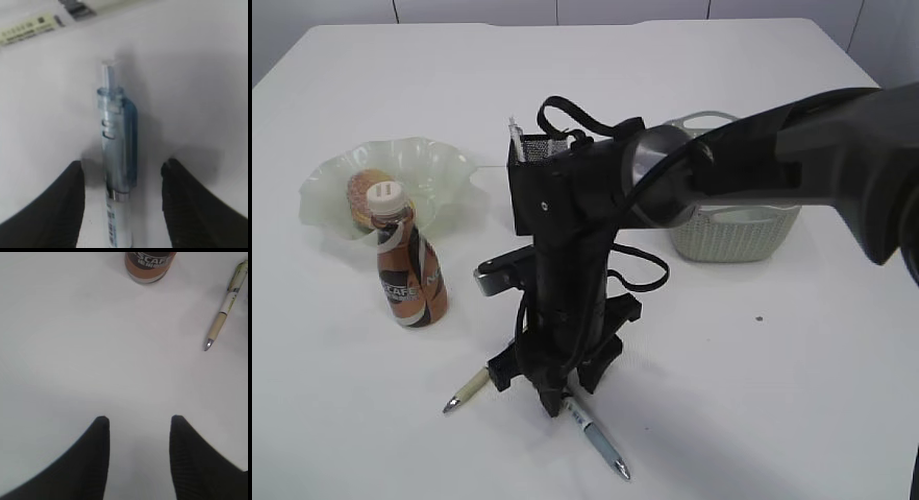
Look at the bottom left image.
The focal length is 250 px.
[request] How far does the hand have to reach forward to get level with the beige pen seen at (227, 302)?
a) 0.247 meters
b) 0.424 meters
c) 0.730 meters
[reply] a
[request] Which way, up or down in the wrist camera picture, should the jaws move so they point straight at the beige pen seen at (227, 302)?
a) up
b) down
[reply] a
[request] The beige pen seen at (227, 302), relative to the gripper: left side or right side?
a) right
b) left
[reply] a
